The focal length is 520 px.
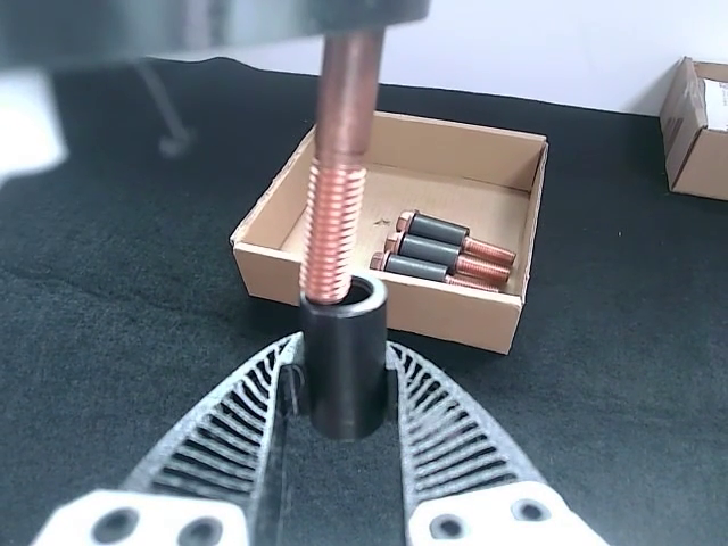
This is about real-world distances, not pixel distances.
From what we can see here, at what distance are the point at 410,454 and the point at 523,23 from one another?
0.386 metres

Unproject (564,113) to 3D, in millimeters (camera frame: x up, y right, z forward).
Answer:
(121, 165, 416)

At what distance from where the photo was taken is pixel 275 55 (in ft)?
1.538

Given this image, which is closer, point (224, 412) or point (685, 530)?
point (224, 412)

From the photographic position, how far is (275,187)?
0.980 ft

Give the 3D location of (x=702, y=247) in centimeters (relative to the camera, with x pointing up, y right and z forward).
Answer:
(1.0, 20.3, 30.7)

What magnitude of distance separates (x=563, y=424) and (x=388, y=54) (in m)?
0.327

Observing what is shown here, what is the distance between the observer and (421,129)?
33.7 cm

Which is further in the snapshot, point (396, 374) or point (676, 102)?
point (676, 102)

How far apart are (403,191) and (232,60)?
26.7 cm

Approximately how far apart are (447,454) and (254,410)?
0.123ft

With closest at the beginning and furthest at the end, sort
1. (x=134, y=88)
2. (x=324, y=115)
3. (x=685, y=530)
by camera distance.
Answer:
(x=324, y=115) < (x=685, y=530) < (x=134, y=88)

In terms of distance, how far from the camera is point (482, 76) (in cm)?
42.4

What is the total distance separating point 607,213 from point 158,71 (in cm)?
41.9

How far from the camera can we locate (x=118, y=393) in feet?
0.836

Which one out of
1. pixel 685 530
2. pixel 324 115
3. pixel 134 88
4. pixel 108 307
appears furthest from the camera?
pixel 134 88

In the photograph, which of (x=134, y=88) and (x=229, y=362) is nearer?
(x=229, y=362)

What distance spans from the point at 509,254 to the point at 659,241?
0.319 ft

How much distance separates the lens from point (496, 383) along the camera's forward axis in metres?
0.249

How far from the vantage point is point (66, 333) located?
28.2 cm

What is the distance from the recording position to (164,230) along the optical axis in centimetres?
33.7

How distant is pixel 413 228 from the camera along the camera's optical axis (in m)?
0.298

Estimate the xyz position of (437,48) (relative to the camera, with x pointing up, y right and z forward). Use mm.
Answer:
(175, 63, 420)
